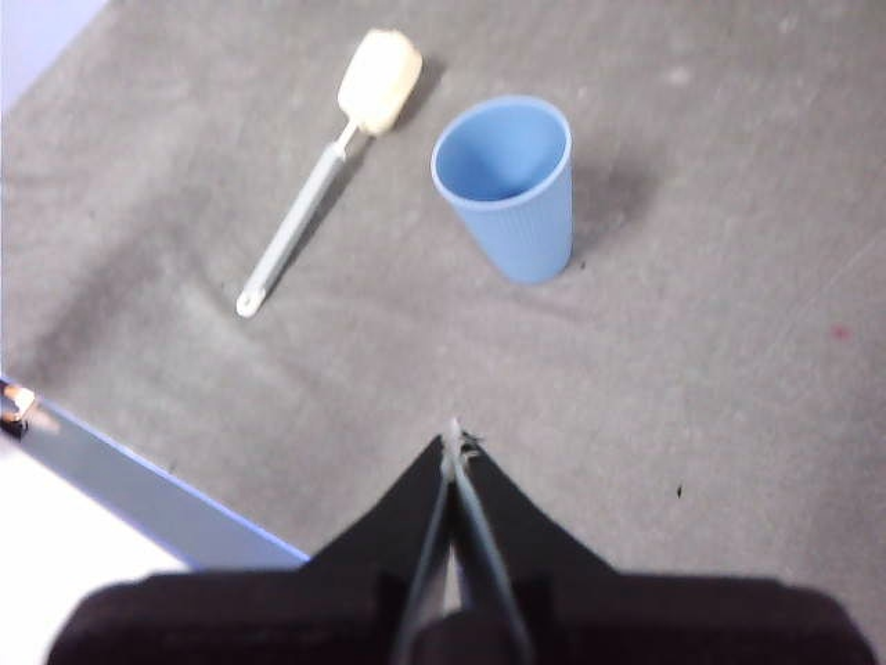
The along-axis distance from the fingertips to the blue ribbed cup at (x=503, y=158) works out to 30.8 centimeters.
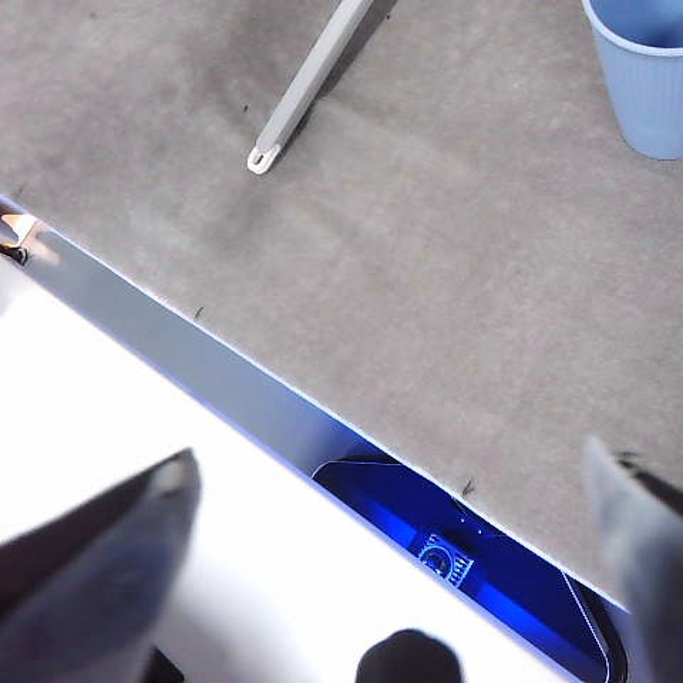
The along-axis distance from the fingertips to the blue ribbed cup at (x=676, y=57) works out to 17.2 centimeters.
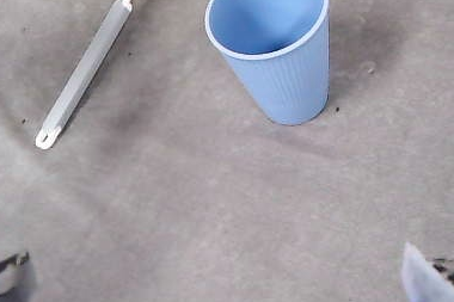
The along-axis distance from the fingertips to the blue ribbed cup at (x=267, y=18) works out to 30.2 centimeters.
